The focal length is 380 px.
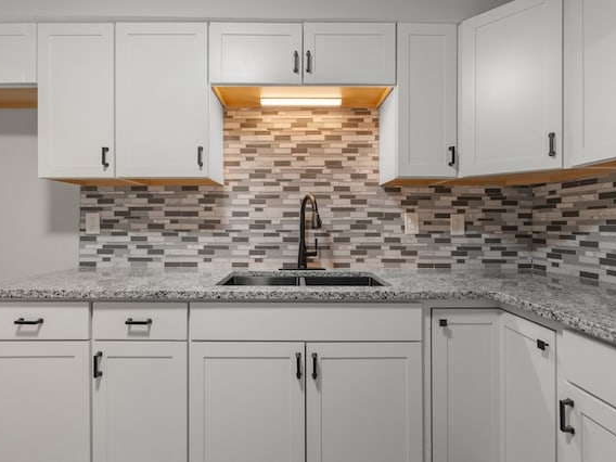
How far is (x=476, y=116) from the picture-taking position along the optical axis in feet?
6.09

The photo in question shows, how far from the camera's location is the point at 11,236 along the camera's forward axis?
2280 mm

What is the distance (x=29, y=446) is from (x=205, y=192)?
4.63 feet

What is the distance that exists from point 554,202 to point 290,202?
1.44 metres

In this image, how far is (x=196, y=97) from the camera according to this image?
1885mm

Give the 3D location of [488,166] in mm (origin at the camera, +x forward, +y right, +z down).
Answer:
(1820, 850, -304)

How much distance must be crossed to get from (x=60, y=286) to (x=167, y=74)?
3.64ft

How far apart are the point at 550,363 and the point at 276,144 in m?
1.67

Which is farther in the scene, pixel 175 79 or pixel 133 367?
pixel 175 79

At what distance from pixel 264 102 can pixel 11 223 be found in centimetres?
171

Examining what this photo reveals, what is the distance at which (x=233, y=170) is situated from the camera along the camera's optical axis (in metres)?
2.22

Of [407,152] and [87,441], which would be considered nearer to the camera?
[87,441]

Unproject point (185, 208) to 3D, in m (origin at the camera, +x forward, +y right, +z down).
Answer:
(2.22, -0.72, -0.13)

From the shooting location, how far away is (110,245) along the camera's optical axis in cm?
222

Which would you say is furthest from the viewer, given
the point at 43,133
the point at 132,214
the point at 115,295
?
the point at 132,214

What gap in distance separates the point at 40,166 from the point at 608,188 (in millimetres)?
2680

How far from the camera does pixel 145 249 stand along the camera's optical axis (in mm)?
2214

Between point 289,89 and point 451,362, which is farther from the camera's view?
point 289,89

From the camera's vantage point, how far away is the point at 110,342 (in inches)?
60.5

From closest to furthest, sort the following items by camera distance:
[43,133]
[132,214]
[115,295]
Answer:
[115,295] < [43,133] < [132,214]

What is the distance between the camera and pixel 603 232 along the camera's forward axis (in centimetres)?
176

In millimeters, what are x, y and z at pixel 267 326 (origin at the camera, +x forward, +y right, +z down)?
(1541, -166, 389)

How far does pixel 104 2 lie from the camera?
196 cm
